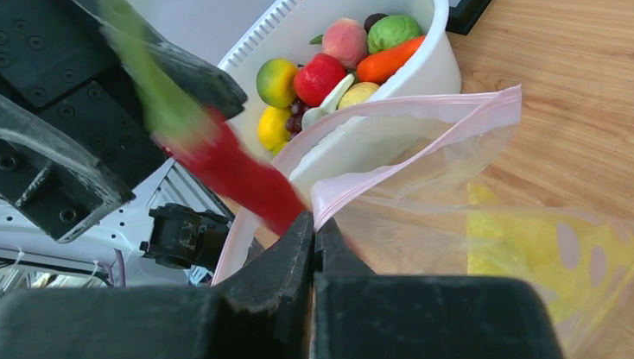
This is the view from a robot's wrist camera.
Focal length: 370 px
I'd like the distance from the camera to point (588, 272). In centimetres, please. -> Looking through the camera, point (588, 272) is about 31.3 centimetres away.
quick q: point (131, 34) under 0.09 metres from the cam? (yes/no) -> no
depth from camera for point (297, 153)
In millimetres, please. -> The z-distance from the camera to point (297, 153) is 388 millimetres.
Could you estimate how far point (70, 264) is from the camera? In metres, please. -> From the viewpoint of this photo, point (70, 264) is 0.799 metres away.
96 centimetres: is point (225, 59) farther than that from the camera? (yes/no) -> no
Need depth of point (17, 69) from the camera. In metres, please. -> The distance between the lens and point (17, 69) is 0.163 metres.
